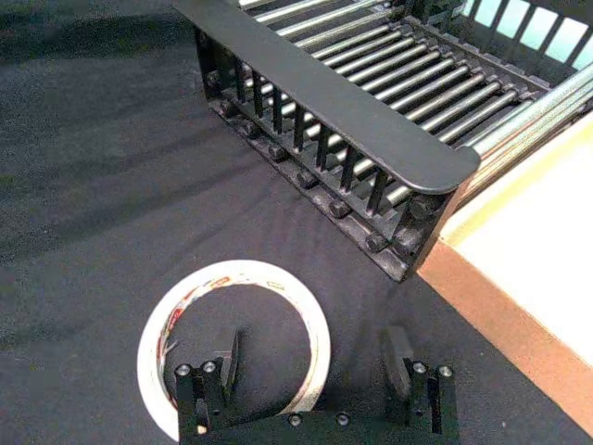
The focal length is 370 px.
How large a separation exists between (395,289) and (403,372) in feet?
0.188

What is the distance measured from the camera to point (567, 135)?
0.755ft

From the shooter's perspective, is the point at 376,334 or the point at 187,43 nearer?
the point at 376,334

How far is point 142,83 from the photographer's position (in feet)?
1.068

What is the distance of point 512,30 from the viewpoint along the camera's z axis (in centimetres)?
38.9

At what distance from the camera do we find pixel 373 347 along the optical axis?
0.186 m

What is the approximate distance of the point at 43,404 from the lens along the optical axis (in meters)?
0.166

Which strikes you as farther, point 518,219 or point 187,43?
point 187,43

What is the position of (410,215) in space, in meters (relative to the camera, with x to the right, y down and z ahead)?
(0.055, -0.006, 0.178)

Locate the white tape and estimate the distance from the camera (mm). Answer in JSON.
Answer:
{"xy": [242, 272], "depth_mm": 201}

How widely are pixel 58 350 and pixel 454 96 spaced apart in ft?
1.074

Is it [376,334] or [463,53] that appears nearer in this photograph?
[376,334]

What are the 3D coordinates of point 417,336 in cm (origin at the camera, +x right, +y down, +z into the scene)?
(6.2, 5.7, 19.0)

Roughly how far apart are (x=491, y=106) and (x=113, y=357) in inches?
12.42

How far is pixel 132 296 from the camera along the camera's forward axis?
20.0 centimetres

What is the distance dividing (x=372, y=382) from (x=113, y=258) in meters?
0.161

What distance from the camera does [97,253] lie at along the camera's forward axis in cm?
21.7

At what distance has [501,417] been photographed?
6.59 inches
